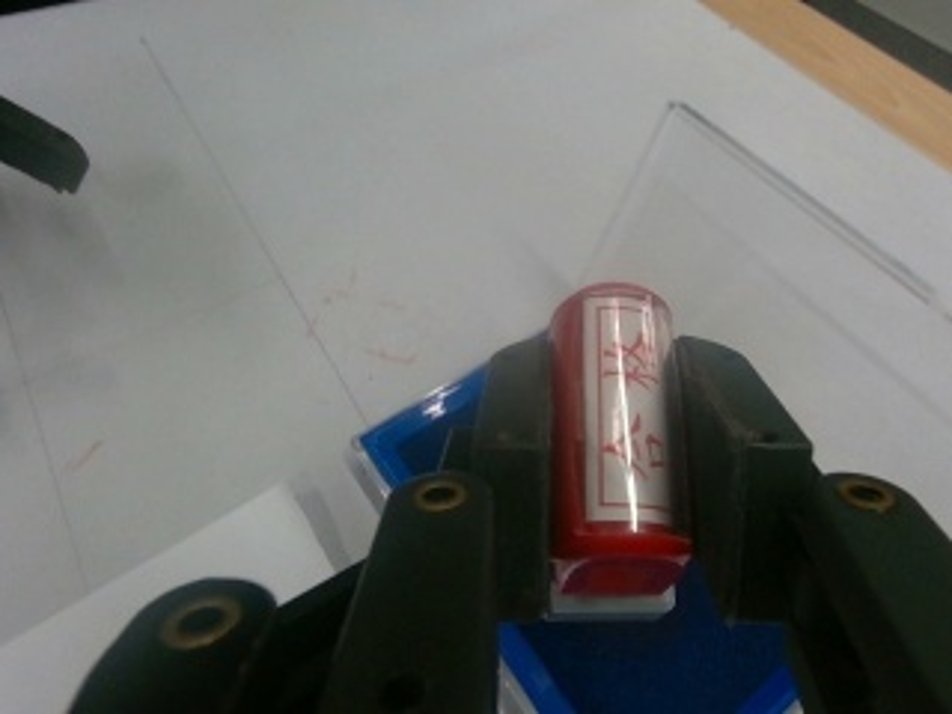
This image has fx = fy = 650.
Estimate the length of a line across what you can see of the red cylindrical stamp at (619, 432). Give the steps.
True size ~ 4.6 cm
Endpoints: (618, 283), (622, 593)
Size in pixels = sqrt((622 - 618)**2 + (593 - 283)**2) = 310 px
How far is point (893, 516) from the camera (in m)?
0.07
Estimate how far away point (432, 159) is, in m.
0.30
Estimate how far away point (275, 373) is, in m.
0.23
